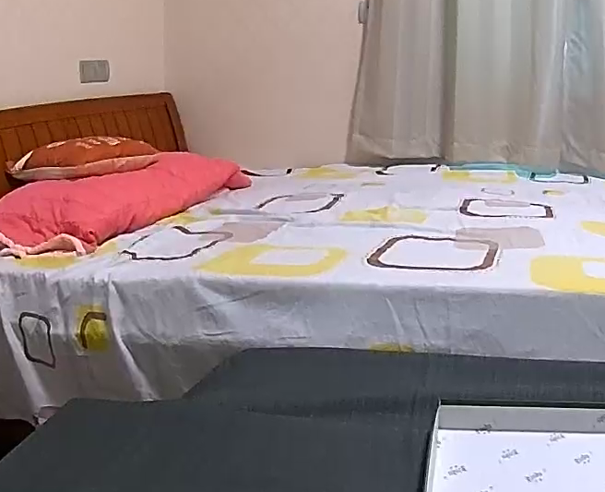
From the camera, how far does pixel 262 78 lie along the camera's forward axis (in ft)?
7.66

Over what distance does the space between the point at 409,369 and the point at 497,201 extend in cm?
86.2

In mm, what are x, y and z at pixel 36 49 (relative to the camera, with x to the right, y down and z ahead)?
(-940, -712, 1751)

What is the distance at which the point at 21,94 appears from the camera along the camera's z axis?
5.633 feet

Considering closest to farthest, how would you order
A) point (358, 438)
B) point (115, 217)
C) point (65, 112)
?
point (358, 438), point (115, 217), point (65, 112)

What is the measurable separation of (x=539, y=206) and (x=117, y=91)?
5.499 ft

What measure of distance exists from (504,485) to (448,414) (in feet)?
0.35

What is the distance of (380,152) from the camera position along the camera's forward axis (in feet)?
7.11

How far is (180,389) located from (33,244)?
0.61 metres

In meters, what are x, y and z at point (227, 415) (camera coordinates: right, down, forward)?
(-0.088, 0.186, 0.617)

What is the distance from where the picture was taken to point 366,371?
0.72m

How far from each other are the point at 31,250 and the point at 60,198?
7.87 inches

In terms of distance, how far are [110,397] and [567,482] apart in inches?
32.10

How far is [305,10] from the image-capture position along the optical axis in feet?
7.25

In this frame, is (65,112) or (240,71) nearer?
(65,112)

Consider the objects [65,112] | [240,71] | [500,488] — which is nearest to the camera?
[500,488]

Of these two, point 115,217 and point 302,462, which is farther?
point 115,217

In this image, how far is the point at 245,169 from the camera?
2.45 meters

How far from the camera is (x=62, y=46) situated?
1.87m

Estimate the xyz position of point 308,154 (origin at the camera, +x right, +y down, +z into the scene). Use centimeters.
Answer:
(1.7, -37.7, 233.8)

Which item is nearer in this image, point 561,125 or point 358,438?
point 358,438

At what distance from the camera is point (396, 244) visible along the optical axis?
1.06 m

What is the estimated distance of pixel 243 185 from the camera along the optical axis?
195.5 centimetres
